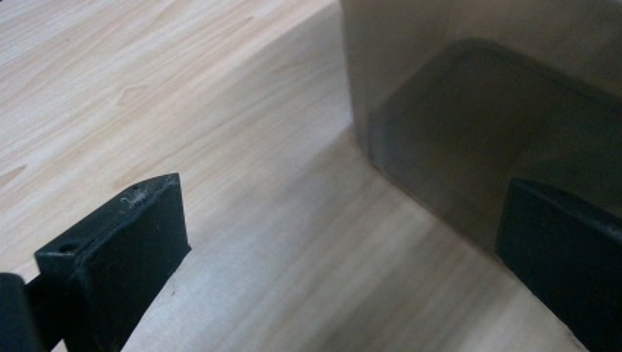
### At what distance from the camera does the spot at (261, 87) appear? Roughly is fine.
about 8 in

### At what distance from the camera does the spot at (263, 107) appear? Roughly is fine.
about 8 in

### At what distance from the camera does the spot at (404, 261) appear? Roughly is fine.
about 6 in

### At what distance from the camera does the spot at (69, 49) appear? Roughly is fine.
about 9 in

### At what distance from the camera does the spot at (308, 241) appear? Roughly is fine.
about 6 in

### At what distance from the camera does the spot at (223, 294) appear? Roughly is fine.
about 6 in

